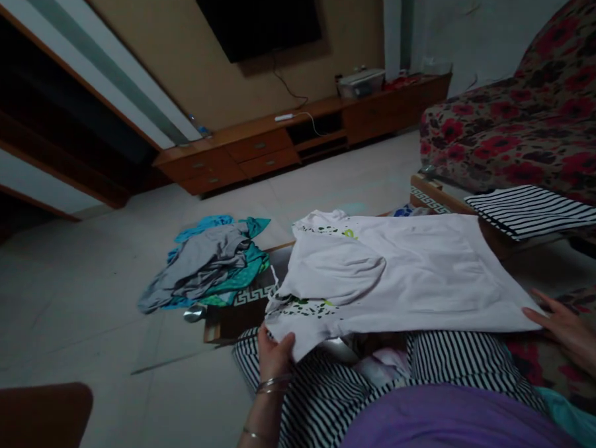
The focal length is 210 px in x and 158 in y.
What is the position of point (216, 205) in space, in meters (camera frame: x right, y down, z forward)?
(-0.735, -0.222, 2.063)

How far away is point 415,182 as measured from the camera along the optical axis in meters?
0.851

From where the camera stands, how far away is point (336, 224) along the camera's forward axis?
665 millimetres

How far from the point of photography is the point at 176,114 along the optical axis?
1744 millimetres

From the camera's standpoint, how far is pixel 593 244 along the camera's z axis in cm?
62.1

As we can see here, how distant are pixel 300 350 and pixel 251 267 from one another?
308mm

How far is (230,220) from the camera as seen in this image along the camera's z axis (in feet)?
2.896

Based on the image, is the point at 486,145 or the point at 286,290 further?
the point at 486,145

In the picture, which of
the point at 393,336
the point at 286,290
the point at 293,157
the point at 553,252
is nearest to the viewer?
the point at 286,290

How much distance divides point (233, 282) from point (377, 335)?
20.69 inches

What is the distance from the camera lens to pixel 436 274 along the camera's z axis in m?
0.428

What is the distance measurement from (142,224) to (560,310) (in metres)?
2.583

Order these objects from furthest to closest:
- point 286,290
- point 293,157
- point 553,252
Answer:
point 293,157, point 553,252, point 286,290

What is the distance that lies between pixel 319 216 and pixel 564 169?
0.884 m

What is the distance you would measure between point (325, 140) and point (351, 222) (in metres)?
1.474

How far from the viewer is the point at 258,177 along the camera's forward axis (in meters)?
1.990

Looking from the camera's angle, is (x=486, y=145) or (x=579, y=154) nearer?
(x=579, y=154)

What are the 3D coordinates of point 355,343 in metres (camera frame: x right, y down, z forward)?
(0.200, 0.550, 0.685)

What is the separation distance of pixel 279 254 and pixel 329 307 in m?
0.614

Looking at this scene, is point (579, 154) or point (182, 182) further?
point (182, 182)

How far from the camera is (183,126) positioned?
1824 millimetres

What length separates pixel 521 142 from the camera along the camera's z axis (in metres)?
0.690

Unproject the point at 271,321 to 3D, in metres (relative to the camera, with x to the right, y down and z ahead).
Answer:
(-0.056, 0.290, 0.474)
